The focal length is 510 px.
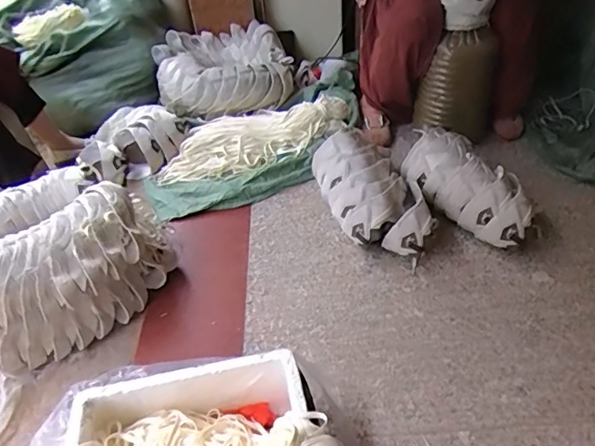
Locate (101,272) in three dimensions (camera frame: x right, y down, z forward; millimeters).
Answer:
(-372, 95, 973)

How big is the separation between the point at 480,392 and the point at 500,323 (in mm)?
161

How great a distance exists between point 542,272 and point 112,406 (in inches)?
34.11

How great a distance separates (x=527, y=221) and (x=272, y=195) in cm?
60.4

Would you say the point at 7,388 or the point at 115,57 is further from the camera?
the point at 115,57

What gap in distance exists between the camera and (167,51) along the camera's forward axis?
4.911 ft

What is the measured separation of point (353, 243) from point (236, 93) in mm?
594

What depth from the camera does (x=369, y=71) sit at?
1.40 metres

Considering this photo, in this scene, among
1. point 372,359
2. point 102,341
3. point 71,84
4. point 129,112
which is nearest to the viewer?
point 372,359

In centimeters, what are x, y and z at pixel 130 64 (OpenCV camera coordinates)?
(-51.6, -48.8, 158.1)

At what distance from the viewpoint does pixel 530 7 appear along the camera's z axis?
124.8 centimetres

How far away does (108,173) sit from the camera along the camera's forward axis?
4.711 feet

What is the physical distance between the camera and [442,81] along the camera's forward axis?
4.264 ft

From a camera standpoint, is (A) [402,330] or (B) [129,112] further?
(B) [129,112]

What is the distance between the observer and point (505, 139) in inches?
55.09

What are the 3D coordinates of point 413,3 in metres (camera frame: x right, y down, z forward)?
(0.270, -0.513, 1.200)

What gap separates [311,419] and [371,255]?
1.588 ft

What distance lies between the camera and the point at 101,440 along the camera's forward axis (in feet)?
2.48

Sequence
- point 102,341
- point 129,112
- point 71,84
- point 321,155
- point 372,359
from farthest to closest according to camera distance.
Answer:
point 71,84 > point 129,112 > point 321,155 > point 102,341 > point 372,359

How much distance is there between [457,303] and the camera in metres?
1.04

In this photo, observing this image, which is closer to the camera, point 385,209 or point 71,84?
point 385,209

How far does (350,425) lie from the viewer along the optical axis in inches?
33.97

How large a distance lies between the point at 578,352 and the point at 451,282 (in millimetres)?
262
